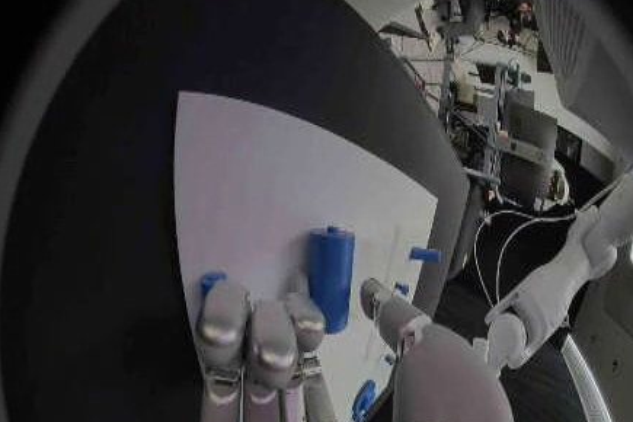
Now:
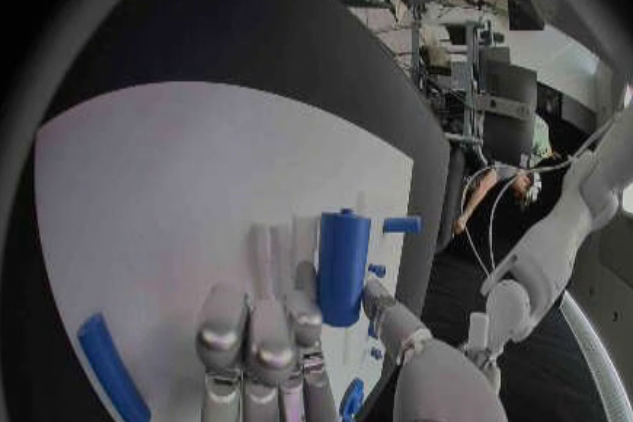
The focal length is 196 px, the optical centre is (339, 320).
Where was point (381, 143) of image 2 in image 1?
[416, 185]
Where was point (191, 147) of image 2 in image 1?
[301, 172]
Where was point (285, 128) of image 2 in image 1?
[358, 171]
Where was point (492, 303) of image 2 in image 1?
[493, 331]
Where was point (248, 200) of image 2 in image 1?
[329, 220]
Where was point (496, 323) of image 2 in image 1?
[495, 349]
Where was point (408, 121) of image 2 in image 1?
[437, 166]
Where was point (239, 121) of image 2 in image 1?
[332, 161]
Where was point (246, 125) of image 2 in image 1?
[336, 165]
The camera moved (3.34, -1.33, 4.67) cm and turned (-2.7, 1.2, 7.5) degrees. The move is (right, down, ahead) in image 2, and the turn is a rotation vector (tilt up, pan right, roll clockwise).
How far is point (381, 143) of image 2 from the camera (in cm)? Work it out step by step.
In image 1: (416, 185)
Lens distortion: too large to triangulate
Estimated depth ~ 18.6 cm
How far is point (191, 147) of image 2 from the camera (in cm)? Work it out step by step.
In image 1: (301, 172)
Lens distortion: too large to triangulate
Estimated depth ~ 6.3 cm
